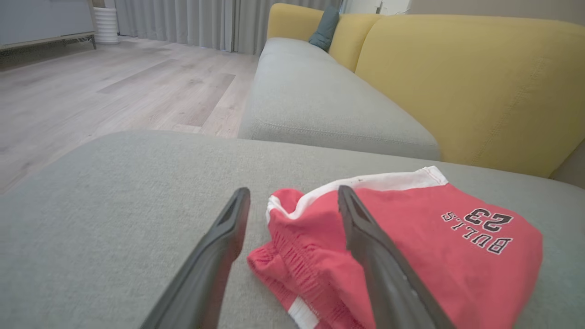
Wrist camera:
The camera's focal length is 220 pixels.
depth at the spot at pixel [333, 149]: 40 centimetres
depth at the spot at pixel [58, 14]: 171 centimetres
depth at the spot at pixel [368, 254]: 7 centimetres
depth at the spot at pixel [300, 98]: 63 centimetres
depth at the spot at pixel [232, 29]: 312 centimetres
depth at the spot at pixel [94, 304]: 14 centimetres
